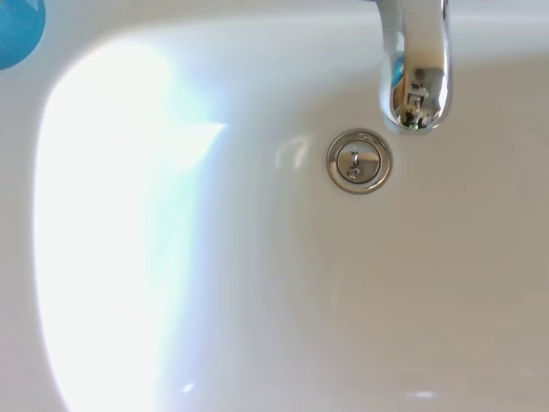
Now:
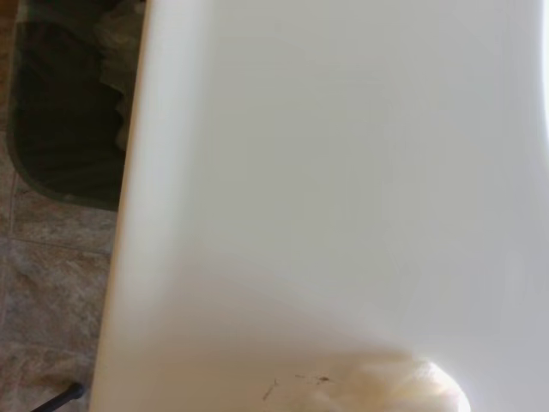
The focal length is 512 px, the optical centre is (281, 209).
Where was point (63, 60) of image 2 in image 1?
out of view
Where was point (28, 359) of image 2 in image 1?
out of view
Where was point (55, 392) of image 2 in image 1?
out of view
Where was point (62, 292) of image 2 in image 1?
out of view
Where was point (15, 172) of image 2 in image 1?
out of view
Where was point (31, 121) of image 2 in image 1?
out of view
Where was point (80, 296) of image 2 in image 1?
out of view
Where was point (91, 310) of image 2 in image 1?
out of view
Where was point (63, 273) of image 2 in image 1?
out of view
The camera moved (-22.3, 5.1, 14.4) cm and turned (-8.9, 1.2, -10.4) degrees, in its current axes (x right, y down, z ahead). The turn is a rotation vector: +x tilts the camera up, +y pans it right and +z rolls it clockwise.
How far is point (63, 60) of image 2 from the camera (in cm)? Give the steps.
In image 1: out of view, so can't triangulate
Estimated depth ≈ 68.1 cm
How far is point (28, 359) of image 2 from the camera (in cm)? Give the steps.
In image 1: out of view, so can't triangulate
Estimated depth ≈ 103.8 cm
